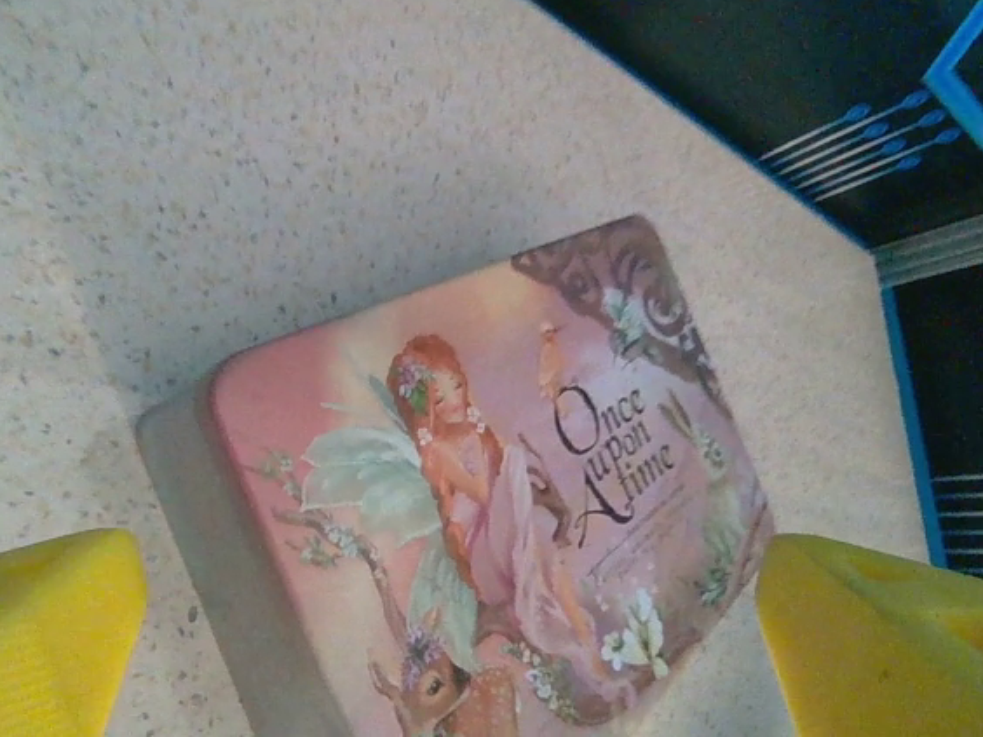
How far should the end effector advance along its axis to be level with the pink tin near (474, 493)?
Approximately 0.108 metres.
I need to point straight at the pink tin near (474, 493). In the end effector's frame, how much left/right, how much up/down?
Right 0.009 metres, then down 0.083 metres.
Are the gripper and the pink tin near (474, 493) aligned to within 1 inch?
no
